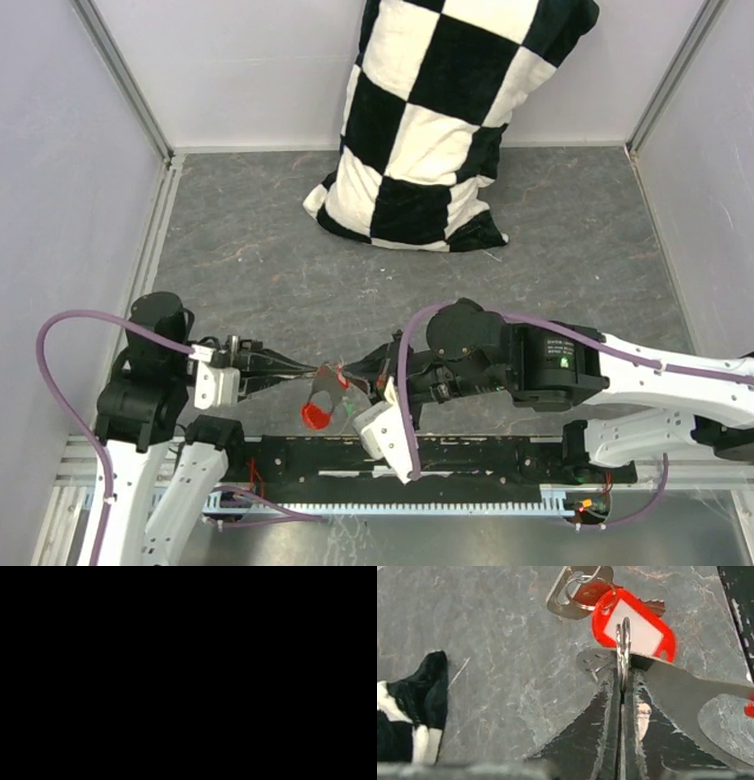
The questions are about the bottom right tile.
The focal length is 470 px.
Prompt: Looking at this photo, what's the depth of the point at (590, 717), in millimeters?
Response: 105 millimeters.

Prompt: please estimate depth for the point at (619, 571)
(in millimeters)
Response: 619 millimeters.

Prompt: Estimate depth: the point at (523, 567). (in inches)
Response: 29.2 inches.

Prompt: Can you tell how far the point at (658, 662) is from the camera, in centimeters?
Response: 14.0 centimeters.

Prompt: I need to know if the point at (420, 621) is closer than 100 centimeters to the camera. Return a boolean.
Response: True

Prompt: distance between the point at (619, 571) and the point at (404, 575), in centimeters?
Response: 49.5 centimeters.

